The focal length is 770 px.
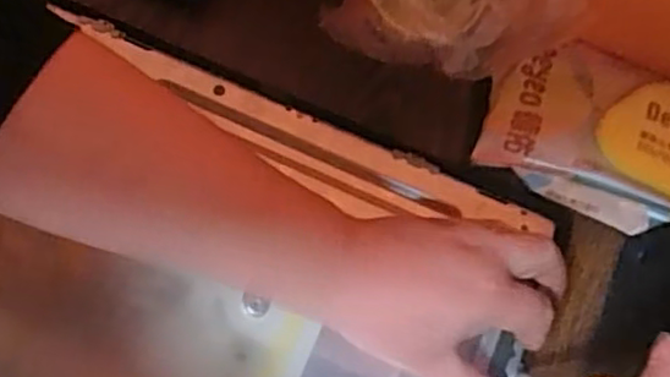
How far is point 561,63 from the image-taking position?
0.476 meters

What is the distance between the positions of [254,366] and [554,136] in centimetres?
20.9

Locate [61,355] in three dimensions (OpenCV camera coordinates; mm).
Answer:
(-144, 88, 395)

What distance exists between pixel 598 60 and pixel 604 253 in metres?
0.114

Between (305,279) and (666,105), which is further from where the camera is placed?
(666,105)

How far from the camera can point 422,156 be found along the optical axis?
0.460 meters

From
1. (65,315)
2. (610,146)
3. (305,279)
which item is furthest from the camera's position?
(610,146)

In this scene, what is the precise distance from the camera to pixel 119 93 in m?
0.298

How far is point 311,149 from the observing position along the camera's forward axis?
44.8 centimetres

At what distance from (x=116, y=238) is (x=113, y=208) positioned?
0.017 m

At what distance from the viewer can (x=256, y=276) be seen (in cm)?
35.0

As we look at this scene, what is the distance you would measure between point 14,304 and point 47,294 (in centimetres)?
1.8

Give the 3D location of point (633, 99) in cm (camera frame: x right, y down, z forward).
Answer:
(16.7, -5.1, 46.3)

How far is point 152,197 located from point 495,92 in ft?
0.778

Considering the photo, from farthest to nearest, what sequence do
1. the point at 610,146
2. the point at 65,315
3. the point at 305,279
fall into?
the point at 610,146
the point at 65,315
the point at 305,279

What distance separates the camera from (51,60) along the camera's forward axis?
0.894ft

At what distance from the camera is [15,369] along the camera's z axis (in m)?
0.390

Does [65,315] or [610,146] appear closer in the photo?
[65,315]

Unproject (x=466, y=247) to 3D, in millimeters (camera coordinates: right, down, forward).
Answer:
(61, 28, 379)

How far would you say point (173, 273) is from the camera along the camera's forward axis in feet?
1.369

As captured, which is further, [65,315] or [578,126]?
[578,126]

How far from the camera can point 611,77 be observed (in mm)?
474

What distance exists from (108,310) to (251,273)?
105mm
